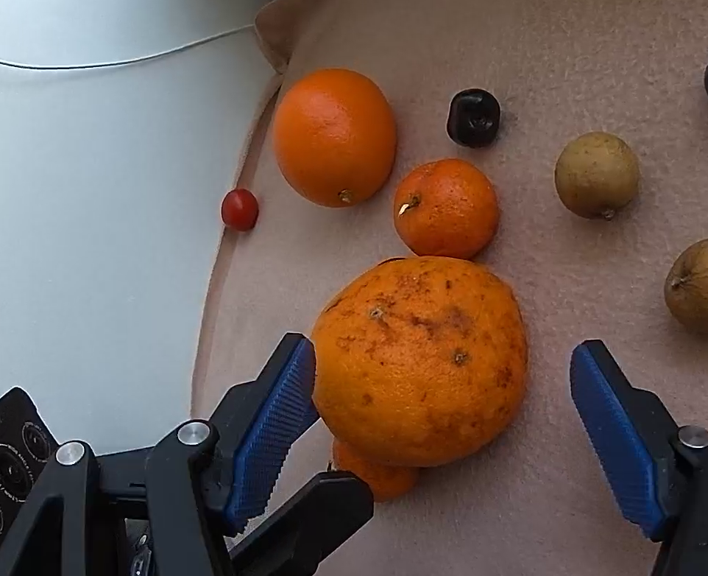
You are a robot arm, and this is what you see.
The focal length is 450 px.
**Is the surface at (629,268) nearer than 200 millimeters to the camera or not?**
yep

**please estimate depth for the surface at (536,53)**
159 millimeters

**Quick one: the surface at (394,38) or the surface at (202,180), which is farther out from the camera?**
the surface at (202,180)

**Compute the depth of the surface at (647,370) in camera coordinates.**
108 millimeters

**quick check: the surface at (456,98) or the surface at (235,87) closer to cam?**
the surface at (456,98)

